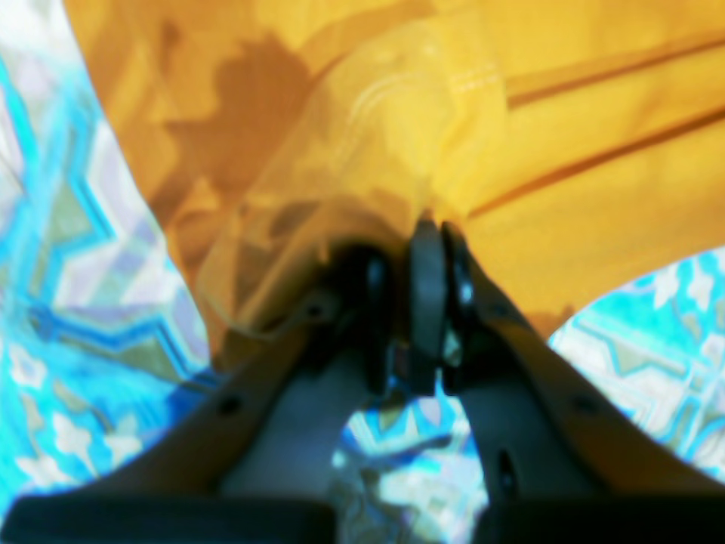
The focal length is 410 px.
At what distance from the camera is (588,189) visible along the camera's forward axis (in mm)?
129

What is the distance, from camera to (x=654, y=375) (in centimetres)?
15.7

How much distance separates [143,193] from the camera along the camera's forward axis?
143 millimetres

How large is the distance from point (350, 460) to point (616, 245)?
5.11 inches

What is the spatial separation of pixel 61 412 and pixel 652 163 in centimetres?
22.5

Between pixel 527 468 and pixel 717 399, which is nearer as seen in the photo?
pixel 527 468

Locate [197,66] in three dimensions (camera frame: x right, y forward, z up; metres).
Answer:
(-0.049, 0.132, 0.062)

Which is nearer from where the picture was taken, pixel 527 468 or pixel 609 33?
pixel 527 468

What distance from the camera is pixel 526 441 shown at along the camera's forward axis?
0.215ft

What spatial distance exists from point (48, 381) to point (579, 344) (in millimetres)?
195

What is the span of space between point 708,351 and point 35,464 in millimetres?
266

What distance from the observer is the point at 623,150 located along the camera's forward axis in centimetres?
13.0

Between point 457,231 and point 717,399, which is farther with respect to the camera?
point 717,399

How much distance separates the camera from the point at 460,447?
0.16 meters

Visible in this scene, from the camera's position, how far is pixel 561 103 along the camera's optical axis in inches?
4.88

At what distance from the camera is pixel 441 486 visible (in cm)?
16.6

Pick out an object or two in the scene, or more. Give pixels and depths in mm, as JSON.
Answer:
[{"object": "T-shirt", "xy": [454, 166], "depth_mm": 121}]

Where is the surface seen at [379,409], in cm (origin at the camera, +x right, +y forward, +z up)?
(0.7, 16.0, -5.4)
